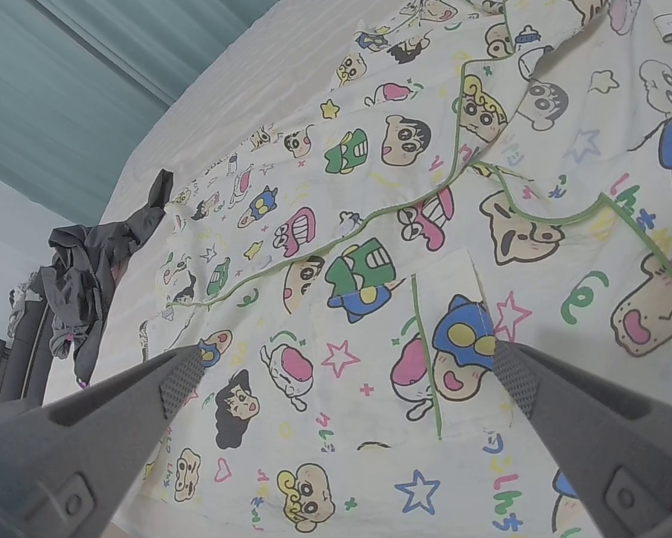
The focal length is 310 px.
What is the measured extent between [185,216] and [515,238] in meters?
0.425

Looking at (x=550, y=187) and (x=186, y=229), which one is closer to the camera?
(x=550, y=187)

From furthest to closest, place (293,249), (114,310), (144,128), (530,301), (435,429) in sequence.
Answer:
1. (144,128)
2. (114,310)
3. (293,249)
4. (435,429)
5. (530,301)

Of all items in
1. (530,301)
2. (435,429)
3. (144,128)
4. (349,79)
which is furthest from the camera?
(144,128)

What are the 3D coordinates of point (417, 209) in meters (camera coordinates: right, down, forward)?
(0.054, -0.038, 0.199)

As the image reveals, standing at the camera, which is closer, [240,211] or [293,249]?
[293,249]

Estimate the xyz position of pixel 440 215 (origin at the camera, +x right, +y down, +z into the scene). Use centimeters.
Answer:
(6.7, -3.2, 18.8)

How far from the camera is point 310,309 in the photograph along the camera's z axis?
0.219 meters

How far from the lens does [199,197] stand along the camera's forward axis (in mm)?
443

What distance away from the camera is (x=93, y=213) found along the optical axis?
214.2cm

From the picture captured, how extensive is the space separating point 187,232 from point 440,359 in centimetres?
36.3

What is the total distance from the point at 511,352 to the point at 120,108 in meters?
2.106

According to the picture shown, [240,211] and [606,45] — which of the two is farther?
[240,211]

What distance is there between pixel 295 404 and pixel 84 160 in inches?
95.73

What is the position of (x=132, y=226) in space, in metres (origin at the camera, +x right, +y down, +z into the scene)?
(-0.445, -0.074, 0.600)

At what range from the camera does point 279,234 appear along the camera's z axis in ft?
0.896

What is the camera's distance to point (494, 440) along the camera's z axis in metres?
0.125

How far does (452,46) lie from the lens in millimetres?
206

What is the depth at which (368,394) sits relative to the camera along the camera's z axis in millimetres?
177

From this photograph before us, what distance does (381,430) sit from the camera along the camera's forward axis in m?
0.164

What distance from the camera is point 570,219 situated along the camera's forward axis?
4.49 inches

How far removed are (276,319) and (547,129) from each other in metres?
0.236

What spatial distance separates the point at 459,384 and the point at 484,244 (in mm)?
72
